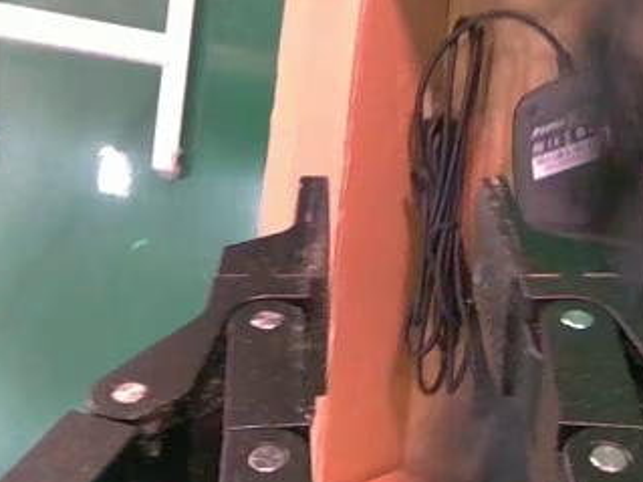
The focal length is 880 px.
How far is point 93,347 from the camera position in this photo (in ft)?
6.308

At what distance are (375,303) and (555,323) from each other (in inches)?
9.88

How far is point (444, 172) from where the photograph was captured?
0.363 metres

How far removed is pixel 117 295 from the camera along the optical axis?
1865 mm

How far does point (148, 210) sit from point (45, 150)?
1.401 ft

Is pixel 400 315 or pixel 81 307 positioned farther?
pixel 81 307

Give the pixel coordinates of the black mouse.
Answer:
(573, 154)

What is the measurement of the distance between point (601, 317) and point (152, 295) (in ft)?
5.619

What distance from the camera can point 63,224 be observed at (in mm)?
2010

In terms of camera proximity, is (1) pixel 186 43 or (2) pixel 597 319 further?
(1) pixel 186 43

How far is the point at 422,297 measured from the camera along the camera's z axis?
37.1cm

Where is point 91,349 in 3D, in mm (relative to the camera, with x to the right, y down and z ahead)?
(-496, 235, 1931)

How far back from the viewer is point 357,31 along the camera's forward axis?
35.3cm

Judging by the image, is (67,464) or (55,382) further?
(55,382)

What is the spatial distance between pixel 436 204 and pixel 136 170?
4.995 feet

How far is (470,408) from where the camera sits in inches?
14.16

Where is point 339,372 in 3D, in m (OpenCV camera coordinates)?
(0.008, 0.053, 0.363)

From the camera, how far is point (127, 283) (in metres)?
1.844
